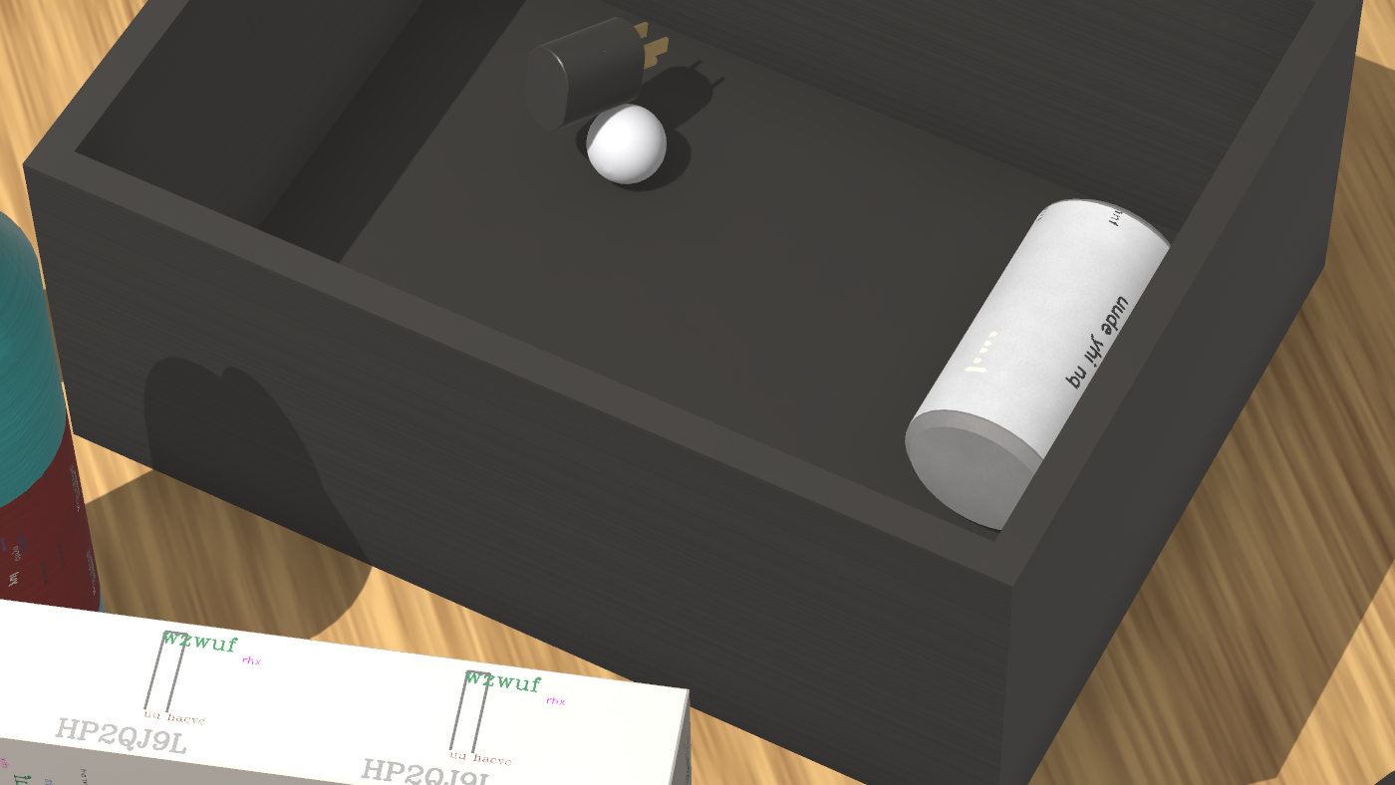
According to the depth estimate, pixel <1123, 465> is 1.85 m from the camera.
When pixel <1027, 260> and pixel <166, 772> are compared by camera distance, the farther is pixel <1027, 260>.
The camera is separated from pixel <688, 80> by 2.11 m.
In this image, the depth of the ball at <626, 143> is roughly 2.05 m.
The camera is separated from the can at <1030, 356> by 1.94 m.
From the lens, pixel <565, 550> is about 1.89 m away.
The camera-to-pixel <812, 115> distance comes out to 2.10 m.
